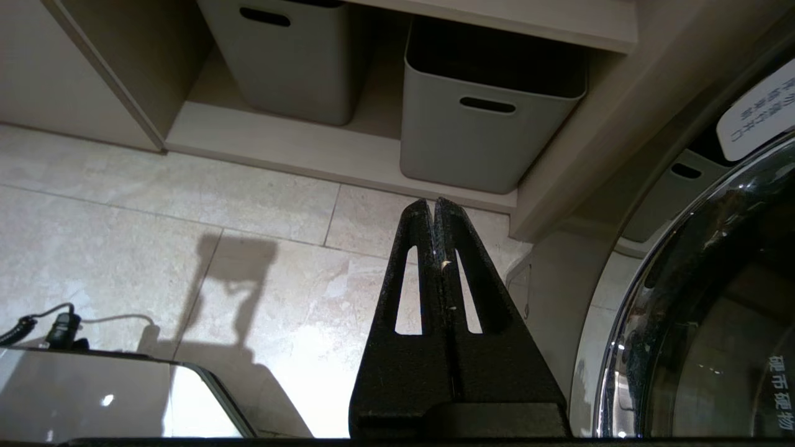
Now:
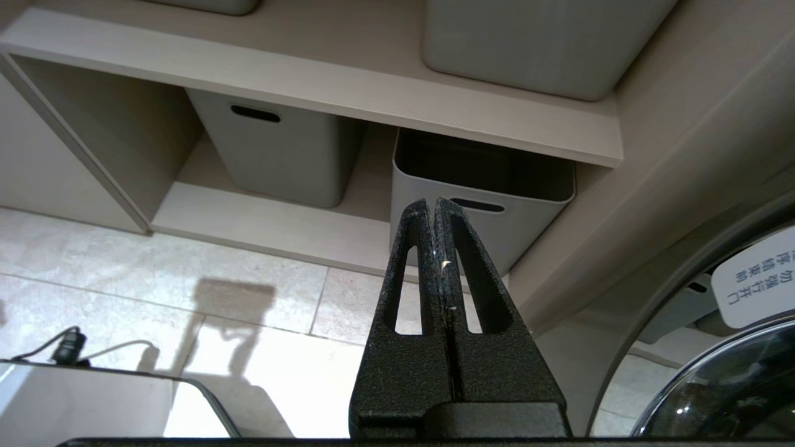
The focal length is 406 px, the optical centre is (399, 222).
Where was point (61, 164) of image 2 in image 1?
[75, 72]
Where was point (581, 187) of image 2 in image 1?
[594, 82]
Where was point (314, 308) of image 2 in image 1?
[327, 222]
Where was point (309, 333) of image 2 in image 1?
[323, 244]
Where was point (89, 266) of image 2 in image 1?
[109, 183]
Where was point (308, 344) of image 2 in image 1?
[322, 255]
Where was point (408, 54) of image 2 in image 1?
out of view
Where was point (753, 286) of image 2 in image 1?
[757, 118]
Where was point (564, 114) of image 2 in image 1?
out of view
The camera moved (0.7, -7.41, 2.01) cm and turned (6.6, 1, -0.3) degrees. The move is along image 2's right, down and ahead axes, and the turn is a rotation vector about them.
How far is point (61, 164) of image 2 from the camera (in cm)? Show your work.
Match in image 1: (75, 72)
Lens distortion: small
Corrected for the turn = (75, 72) rotated by (-6.6, -1, 0.3) degrees = (76, 120)
Disparity in y = 120 - 164 = -44 px
Pixels from centre = 120 - 222 = -102 px
Depth = (focal length * move down - pixels from centre * move ahead) / disparity = (406 * (-7.41) - (-102) * 2.01) / (-44) = (-3008.46 - (-205.02)) / (-44) = -2803.44 / (-44) = 63.7 cm
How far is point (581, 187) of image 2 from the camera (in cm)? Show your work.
Match in image 1: (594, 82)
Lens distortion: small
Corrected for the turn = (594, 82) rotated by (-6.6, -1, 0.3) degrees = (580, 134)
Disparity in y = 134 - 187 = -53 px
Pixels from centre = 134 - 222 = -88 px
Depth = (focal length * move down - pixels from centre * move ahead) / disparity = (406 * (-7.41) - (-88) * 2.01) / (-53) = (-3008.46 - (-176.88)) / (-53) = -2831.58 / (-53) = 53.4 cm
